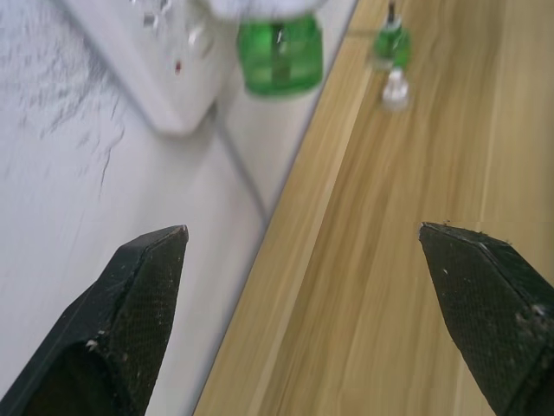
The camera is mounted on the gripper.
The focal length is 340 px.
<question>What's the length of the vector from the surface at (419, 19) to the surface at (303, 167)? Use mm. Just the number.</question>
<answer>264</answer>
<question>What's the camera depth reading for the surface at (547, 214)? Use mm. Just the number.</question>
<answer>277</answer>
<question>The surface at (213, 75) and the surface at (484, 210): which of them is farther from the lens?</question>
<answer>surface at (484, 210)</answer>
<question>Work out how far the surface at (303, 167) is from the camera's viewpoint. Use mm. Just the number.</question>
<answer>384</answer>
